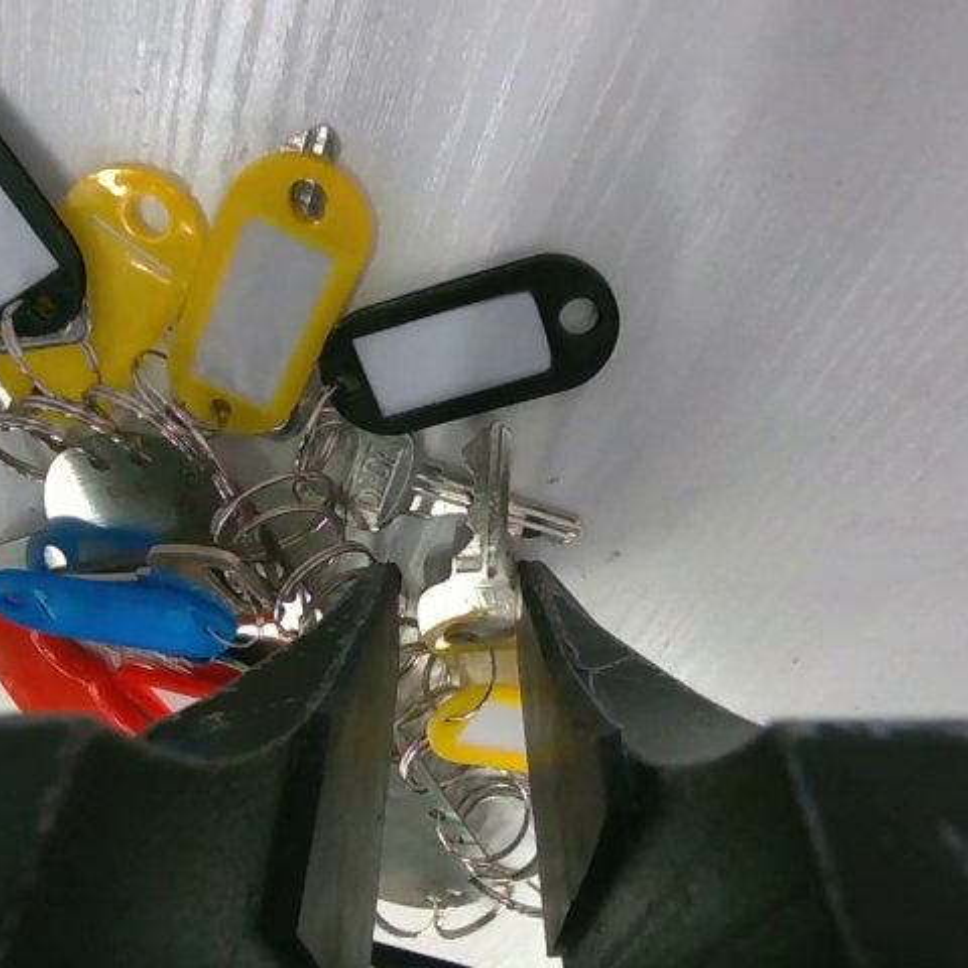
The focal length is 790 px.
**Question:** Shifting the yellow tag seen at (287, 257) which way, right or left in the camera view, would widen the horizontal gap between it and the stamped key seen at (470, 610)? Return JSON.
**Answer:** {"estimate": "left"}

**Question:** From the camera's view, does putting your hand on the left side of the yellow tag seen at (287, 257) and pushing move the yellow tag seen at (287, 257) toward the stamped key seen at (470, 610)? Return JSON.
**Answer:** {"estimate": "yes"}

